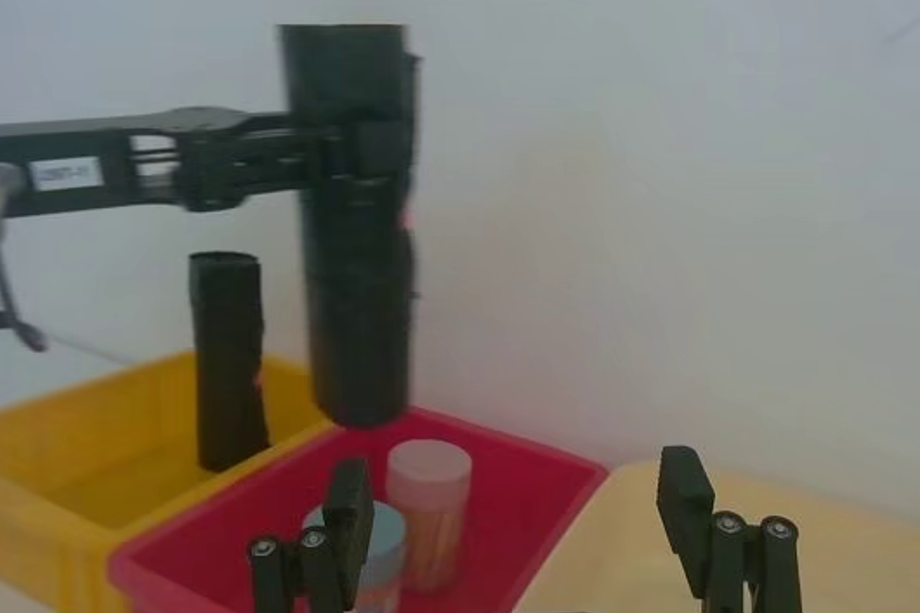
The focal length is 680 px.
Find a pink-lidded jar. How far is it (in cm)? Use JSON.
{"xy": [427, 469], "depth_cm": 39.6}
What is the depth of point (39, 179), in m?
0.21
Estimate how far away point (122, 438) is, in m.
0.50
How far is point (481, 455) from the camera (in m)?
0.47
